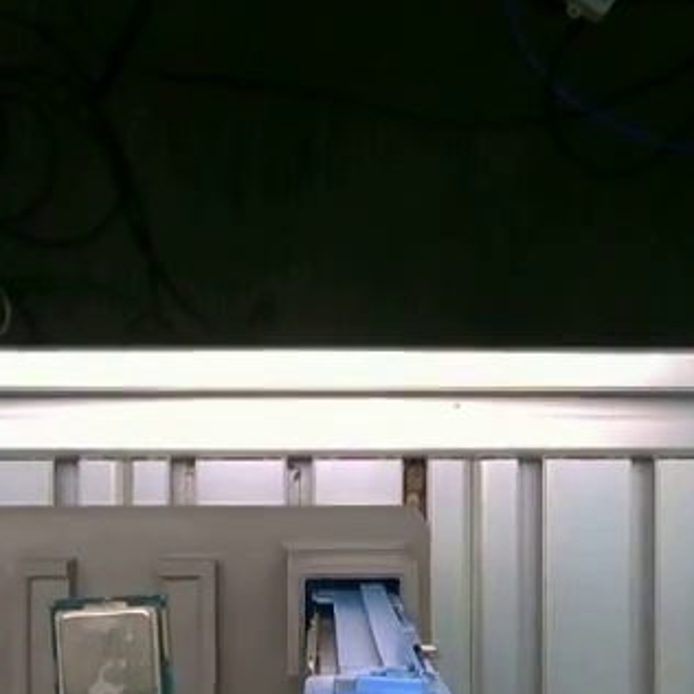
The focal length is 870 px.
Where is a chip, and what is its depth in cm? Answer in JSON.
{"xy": [108, 655], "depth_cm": 27.5}
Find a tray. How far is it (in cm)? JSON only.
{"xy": [227, 547], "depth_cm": 28.6}
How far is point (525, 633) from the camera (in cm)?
30.0
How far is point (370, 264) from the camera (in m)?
1.136
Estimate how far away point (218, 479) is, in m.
0.296
